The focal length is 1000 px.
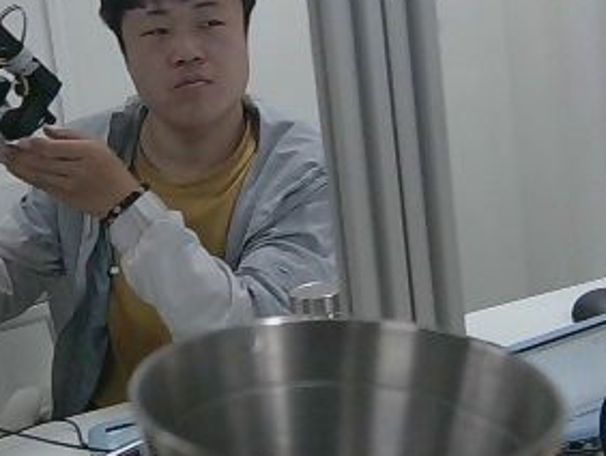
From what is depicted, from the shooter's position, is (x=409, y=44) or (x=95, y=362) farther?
(x=95, y=362)

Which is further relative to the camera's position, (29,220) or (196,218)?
(29,220)

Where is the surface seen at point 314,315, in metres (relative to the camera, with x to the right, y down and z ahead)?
(0.009, 0.066, 0.760)

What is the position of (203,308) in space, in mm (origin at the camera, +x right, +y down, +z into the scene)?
(-117, 94, 1165)

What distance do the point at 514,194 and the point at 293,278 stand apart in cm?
178.4

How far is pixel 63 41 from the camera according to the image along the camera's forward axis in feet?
7.745

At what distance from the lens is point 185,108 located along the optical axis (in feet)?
4.230

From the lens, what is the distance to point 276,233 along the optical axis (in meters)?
1.283

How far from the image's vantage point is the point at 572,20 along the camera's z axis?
8.253ft

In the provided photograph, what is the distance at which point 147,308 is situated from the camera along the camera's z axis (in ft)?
4.555

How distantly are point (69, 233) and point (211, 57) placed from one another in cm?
36.3

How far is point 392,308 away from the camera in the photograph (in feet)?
1.756

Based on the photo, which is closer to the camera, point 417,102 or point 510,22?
point 417,102

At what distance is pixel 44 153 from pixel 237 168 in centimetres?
29.0

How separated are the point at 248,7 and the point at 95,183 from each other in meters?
0.333

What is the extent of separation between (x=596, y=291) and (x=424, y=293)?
833 millimetres

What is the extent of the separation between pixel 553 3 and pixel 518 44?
0.185m

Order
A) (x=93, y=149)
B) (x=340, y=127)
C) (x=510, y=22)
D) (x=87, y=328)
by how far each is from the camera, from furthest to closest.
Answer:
1. (x=510, y=22)
2. (x=87, y=328)
3. (x=93, y=149)
4. (x=340, y=127)

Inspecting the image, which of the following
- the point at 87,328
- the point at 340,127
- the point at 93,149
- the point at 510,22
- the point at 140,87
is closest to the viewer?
the point at 340,127

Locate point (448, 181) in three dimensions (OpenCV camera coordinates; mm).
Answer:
(77, -25, 539)

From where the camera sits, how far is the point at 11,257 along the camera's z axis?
1405 millimetres

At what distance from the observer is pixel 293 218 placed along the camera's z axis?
1.293 metres

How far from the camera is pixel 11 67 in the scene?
1.124 meters
